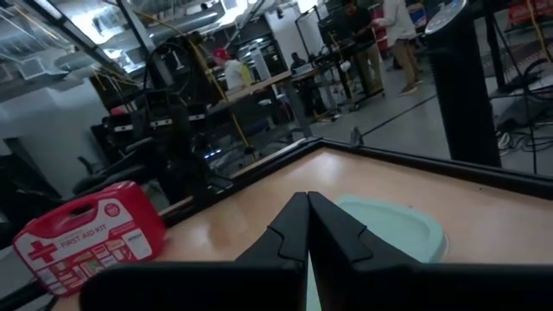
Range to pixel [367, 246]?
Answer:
Approx. 6.4 cm.
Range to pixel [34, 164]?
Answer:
Approx. 420.2 cm.
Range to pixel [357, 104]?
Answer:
Approx. 540.6 cm.
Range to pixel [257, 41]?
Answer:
Approx. 459.9 cm.
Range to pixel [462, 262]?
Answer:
Approx. 29.1 cm.
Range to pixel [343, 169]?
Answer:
Approx. 63.3 cm.
